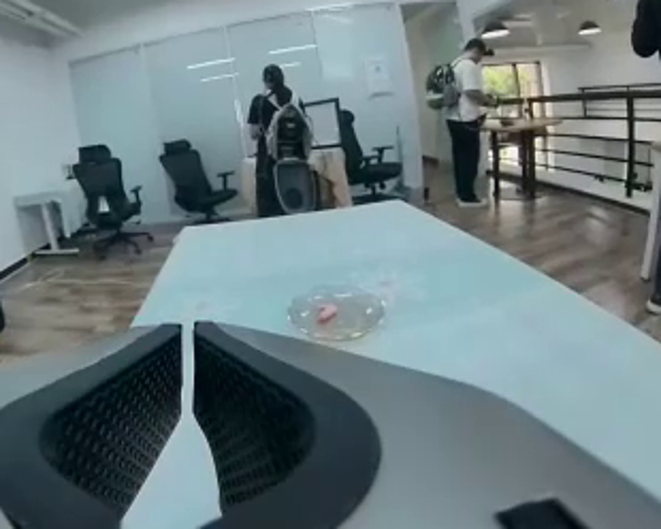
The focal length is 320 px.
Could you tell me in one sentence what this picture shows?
A gripper is held over a pale table with a clear dish holding a small pink item, in an office-like room with black swivel chairs and a few people in the background.
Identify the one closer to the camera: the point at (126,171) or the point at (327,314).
the point at (327,314)
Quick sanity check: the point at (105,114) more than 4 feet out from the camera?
yes
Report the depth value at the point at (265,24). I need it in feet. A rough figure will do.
10 feet
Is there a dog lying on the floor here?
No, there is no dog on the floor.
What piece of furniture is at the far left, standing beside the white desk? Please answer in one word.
Chair
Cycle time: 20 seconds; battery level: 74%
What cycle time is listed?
The cycle time listed is 20 seconds.
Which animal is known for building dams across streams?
Beavers are known for building dams across streams.
